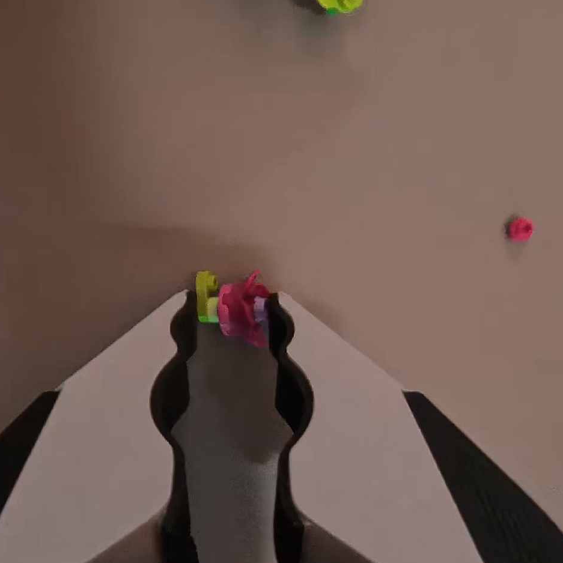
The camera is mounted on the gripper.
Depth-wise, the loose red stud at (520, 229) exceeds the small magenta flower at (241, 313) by 2.7 centimetres.
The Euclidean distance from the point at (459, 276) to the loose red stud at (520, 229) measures 2.3 centimetres.
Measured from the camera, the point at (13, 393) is 14.3 centimetres away.
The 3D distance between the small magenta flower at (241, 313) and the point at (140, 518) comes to 7.9 centimetres.
